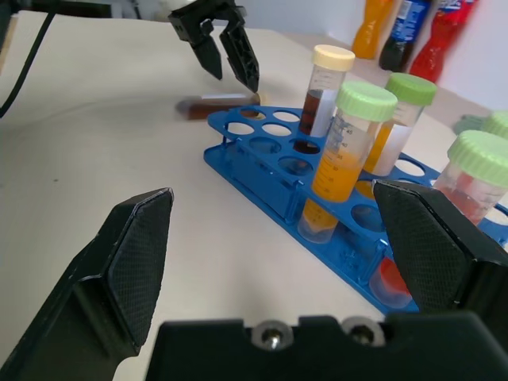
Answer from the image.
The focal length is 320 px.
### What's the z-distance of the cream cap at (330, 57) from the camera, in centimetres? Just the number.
24.2

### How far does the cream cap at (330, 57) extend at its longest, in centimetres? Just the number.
3.1

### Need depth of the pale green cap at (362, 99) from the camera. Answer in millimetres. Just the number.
173

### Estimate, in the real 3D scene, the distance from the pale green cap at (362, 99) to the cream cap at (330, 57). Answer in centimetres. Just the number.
8.7

